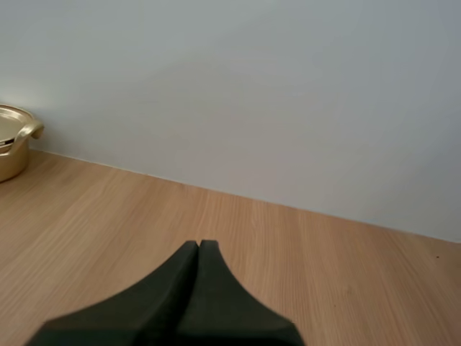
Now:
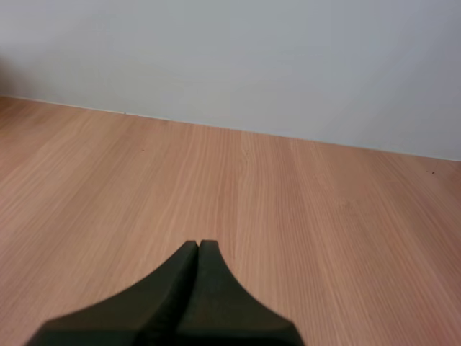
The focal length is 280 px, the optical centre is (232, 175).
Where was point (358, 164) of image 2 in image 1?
[362, 243]
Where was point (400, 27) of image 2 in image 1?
[406, 123]
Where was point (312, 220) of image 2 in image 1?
[314, 307]
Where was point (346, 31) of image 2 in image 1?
[356, 122]
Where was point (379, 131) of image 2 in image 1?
[384, 210]
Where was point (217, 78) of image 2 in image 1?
[234, 152]
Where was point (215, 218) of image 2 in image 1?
hidden
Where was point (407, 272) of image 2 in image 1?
out of view
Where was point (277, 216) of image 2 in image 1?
[281, 299]
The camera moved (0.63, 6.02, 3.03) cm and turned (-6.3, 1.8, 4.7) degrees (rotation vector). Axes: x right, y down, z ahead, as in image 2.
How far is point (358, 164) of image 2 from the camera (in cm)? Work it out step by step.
Same point in image 1: (362, 243)
Lens distortion: small
Corrected for the turn = (362, 243) rotated by (6.3, -1.8, -4.7) degrees = (353, 200)
Parallax in y = 200 - 164 = 36 px
Pixels from centre = 200 - 175 = 25 px
Depth = (focal length * move down - pixels from centre * move ahead) / parallax = (280 * 6.02 - 25 * 3.03) / 36 = (1685.6 - 75.75) / 36 = 1609.85 / 36 = 44.7 cm
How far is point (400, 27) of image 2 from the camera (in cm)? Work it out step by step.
Same point in image 1: (406, 123)
Lens distortion: small
Corrected for the turn = (406, 123) rotated by (6.3, -1.8, -4.7) degrees = (393, 78)
Parallax in y = 78 - 27 = 51 px
Pixels from centre = 78 - 175 = -97 px
Depth = (focal length * move down - pixels from centre * move ahead) / parallax = (280 * 6.02 - (-97) * 3.03) / 51 = (1685.6 - (-293.91)) / 51 = 1979.51 / 51 = 38.8 cm
